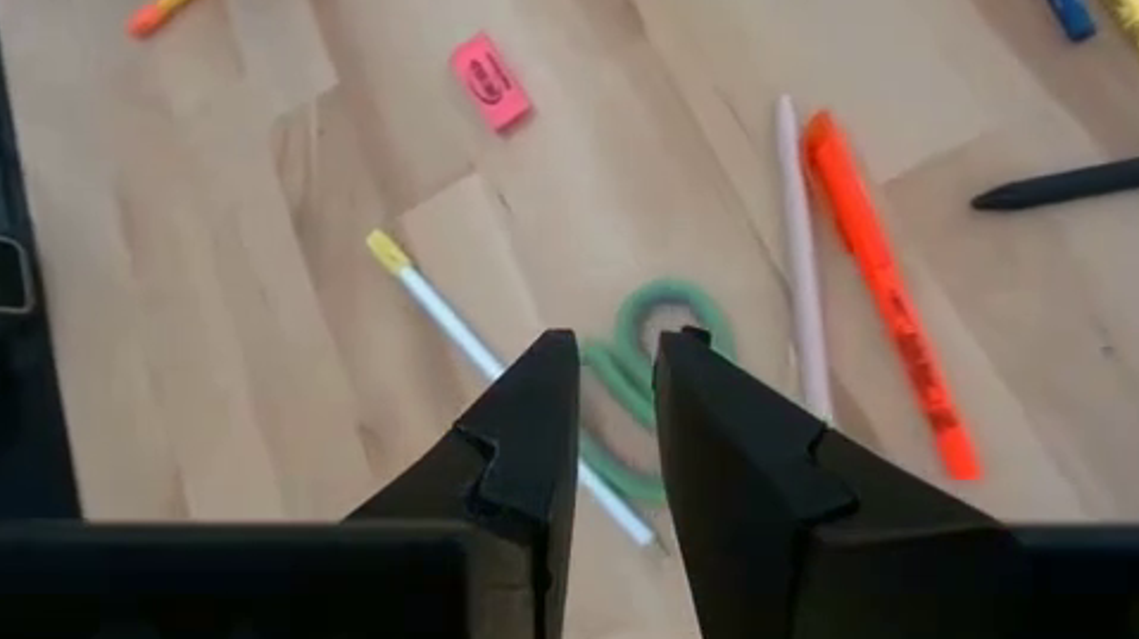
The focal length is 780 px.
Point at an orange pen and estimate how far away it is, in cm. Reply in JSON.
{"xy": [828, 162], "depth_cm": 28.8}
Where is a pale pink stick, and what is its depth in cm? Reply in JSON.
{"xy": [797, 200], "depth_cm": 29.1}
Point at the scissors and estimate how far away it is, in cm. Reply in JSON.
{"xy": [617, 357], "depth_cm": 30.1}
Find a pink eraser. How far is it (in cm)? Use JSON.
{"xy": [491, 81], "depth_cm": 34.3}
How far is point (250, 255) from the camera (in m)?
0.368
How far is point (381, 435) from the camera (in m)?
0.325
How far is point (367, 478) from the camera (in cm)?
32.2
